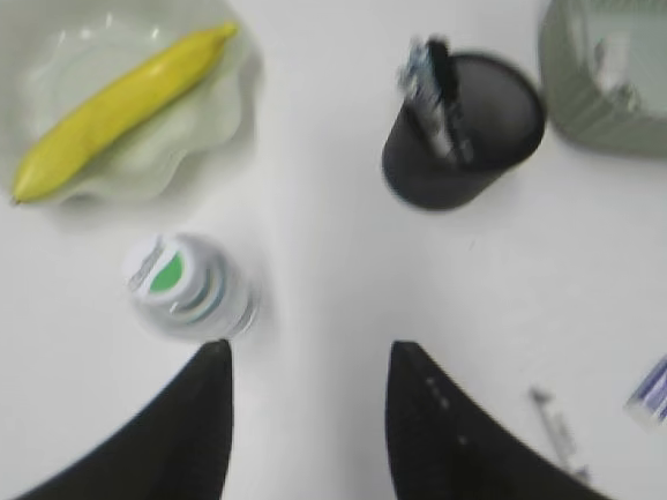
Along the approach axis only, how far from the fingertips to the waste paper at column 621, row 60?
A. 36.0 cm B. 16.8 cm
A.
how far ahead along the gripper direction is the bottle at column 177, row 280
A. 6.8 cm B. 4.1 cm C. 11.3 cm D. 2.5 cm
C.
Need to know: does aligning with the bottle at column 177, row 280 require a leftward move of the jaws?
A. Yes B. No
A.
Homework: in the wrist camera image, how far above or below the gripper axis is the waste paper at column 621, row 60?
A. down by 3.9 cm B. up by 3.9 cm
B.
